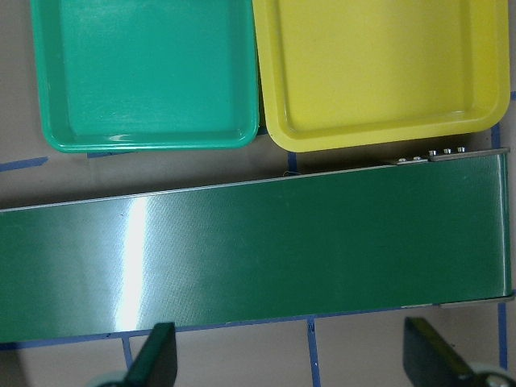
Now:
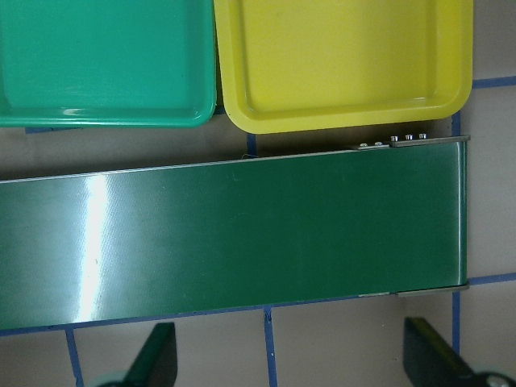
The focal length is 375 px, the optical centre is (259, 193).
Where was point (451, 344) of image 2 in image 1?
[498, 357]
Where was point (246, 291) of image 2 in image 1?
[290, 302]
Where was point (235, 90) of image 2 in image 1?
[275, 112]
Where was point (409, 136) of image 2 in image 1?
[448, 150]
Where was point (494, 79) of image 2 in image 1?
out of view
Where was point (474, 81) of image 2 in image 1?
[512, 92]
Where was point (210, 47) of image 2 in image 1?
[252, 73]
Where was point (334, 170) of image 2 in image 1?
[374, 185]
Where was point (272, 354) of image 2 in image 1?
[316, 364]
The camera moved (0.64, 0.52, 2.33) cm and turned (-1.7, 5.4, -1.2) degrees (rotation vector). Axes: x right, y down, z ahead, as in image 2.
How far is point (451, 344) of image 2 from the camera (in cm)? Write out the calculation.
Same point in image 1: (498, 357)
Lens distortion: small
With the camera's turn undone = (498, 357) rotated by (1.7, -5.4, 1.2) degrees = (445, 340)
Disparity in x = 445 - 451 = -6 px, too small to triangulate
Depth: about 48.5 cm
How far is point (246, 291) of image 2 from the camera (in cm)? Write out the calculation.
Same point in image 1: (290, 302)
Lens distortion: small
With the camera's turn undone = (290, 302) rotated by (1.7, -5.4, 1.2) degrees = (252, 290)
Disparity in x = 252 - 246 = 6 px, too small to triangulate
Depth: about 38.7 cm
